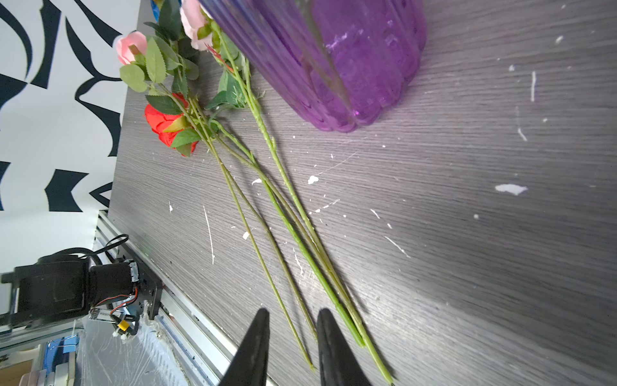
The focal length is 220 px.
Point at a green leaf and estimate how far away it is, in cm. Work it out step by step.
Position in the image: (131, 74)
Opposite edges: (123, 66), (146, 88)
Size in the image = √((146 - 123)² + (88 - 66)²) = 32 px
Physical size ≈ 4.9 cm
Distance from the camera = focal length × physical size / size in the image = 220 × 4.9 / 32 = 33.7 cm
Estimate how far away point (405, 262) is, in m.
0.157
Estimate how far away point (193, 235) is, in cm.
32.1
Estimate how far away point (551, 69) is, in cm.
12.3
